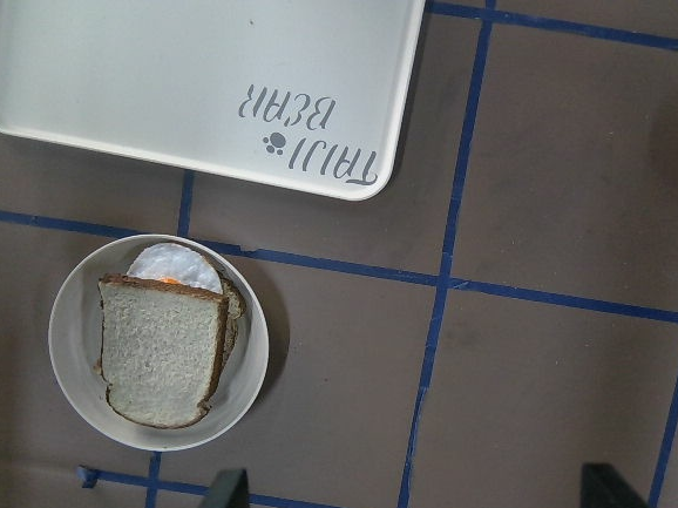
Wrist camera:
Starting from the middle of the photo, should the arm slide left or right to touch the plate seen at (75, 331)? left
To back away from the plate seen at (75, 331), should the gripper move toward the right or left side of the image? right
